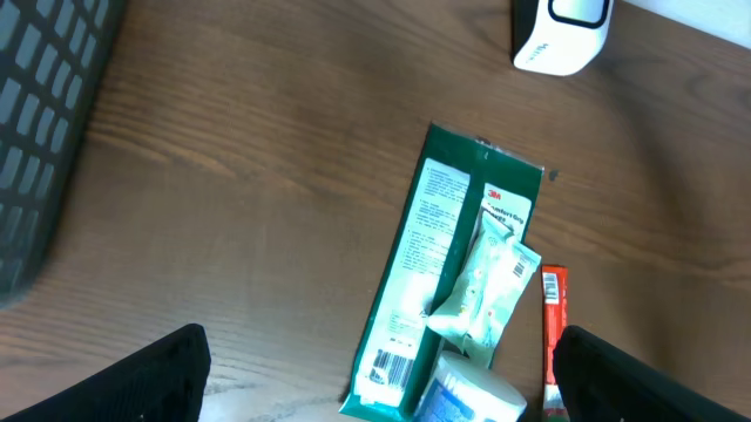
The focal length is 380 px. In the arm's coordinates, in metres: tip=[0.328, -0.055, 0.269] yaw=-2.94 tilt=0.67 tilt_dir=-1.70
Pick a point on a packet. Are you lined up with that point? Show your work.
Packet: pixel (471, 318)
Going straight down, the gripper lands at: (303, 294)
Gap right in the picture ≈ 0.150 m
Gap up in the picture ≈ -0.019 m
Picture right, in the arm's axes = (cos(yaw), sin(yaw)) = (cos(-2.94), sin(-2.94)) = (-0.980, -0.200)
Picture up, in the arm's axes = (-sin(yaw), cos(yaw)) = (0.200, -0.980)
Move = gap right × picture right + gap up × picture up = 0.150 × (-0.980, -0.200) + (-0.019) × (0.200, -0.980) = (-0.151, -0.011) m
Goal = tip + move = (0.328, -0.055) + (-0.151, -0.011) = (0.177, -0.066) m
Distance to move = √((-0.151)² + (-0.011)²) = 0.151 m
Lined up (within 0.02 m)? 0.151 ≥ 0.02, so no
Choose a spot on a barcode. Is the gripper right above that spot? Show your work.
Barcode: pixel (392, 365)
Going straight down, the gripper lands at: (303, 294)
Gap right in the picture ≈ 0.084 m
Gap up in the picture ≈ -0.064 m
Picture right, in the arm's axes = (cos(yaw), sin(yaw)) = (cos(-2.94), sin(-2.94)) = (-0.980, -0.200)
Picture up, in the arm's axes = (-sin(yaw), cos(yaw)) = (0.200, -0.980)
Move = gap right × picture right + gap up × picture up = 0.084 × (-0.980, -0.200) + (-0.064) × (0.200, -0.980) = (-0.095, 0.046) m
Goal = tip + move = (0.328, -0.055) + (-0.095, 0.046) = (0.233, -0.009) m
Distance to move = √((-0.095)² + 0.046²) = 0.106 m
Lined up (within 0.02 m)? 0.106 ≥ 0.02, so no
